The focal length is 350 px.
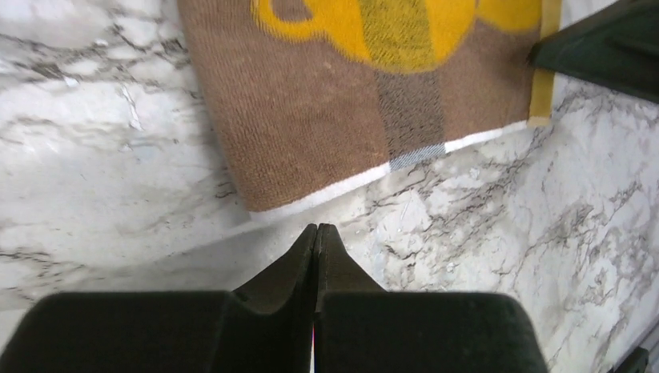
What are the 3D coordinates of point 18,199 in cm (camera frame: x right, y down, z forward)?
(-10.3, 0.4, 11.5)

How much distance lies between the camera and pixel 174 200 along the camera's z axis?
141 millimetres

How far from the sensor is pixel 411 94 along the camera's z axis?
0.185 metres

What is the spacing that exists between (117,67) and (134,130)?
0.023m

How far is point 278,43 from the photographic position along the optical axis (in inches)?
5.70

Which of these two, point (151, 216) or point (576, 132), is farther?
point (576, 132)

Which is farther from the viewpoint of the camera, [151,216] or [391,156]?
[391,156]

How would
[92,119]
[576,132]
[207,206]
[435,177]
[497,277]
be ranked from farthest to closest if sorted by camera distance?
[576,132], [497,277], [435,177], [207,206], [92,119]

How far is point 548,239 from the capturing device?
307 mm

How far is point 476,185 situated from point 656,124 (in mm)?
395

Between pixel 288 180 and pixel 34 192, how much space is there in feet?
0.286

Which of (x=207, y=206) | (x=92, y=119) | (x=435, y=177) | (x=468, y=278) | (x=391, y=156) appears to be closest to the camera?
(x=92, y=119)

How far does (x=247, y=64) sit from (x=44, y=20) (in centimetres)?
6.6

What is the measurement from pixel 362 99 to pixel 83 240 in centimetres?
12.8

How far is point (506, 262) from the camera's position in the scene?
10.71 inches

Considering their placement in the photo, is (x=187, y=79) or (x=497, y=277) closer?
(x=187, y=79)

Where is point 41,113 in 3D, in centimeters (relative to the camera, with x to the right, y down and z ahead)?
(-9.7, -2.5, 11.7)

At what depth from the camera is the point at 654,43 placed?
0.585ft

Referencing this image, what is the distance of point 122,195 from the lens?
0.131 meters

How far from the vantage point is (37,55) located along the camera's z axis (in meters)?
0.116

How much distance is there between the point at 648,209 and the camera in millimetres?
447

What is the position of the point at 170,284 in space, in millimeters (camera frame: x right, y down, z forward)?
(-65, 40, 141)
